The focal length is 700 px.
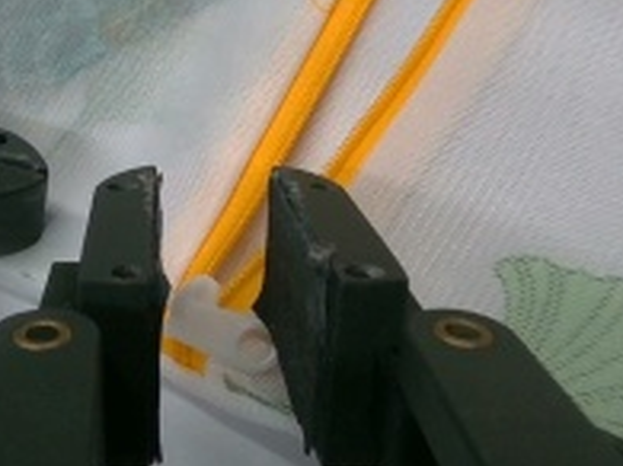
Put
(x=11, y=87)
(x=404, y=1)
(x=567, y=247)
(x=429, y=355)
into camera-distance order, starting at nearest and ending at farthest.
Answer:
(x=429, y=355) < (x=567, y=247) < (x=404, y=1) < (x=11, y=87)

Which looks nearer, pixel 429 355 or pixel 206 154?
pixel 429 355

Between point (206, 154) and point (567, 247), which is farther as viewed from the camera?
point (206, 154)

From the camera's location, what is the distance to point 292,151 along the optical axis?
13.0cm

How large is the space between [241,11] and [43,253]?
0.221ft

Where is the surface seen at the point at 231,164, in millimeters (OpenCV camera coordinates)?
(-16, -13, 133)

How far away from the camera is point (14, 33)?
6.70 inches

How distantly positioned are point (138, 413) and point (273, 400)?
39 millimetres

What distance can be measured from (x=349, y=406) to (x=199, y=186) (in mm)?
68

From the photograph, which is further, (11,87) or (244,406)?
(11,87)

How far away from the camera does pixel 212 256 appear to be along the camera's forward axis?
0.123 metres

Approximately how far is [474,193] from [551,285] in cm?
1.8

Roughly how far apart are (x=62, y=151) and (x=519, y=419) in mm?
120

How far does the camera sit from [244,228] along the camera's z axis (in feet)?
0.411

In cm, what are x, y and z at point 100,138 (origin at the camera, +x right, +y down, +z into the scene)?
(-4.7, -2.1, 14.8)

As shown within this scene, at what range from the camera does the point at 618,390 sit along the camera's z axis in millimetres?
100

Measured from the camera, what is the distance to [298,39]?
13.9 cm

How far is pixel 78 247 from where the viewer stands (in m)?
0.138

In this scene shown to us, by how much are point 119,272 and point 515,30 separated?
0.279 feet

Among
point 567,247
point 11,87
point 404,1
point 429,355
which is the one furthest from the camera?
point 11,87

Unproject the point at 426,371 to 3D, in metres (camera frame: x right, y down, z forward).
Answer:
(0.010, 0.013, 0.069)

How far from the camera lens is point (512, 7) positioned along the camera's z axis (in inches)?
5.02

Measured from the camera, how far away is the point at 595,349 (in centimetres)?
10.3
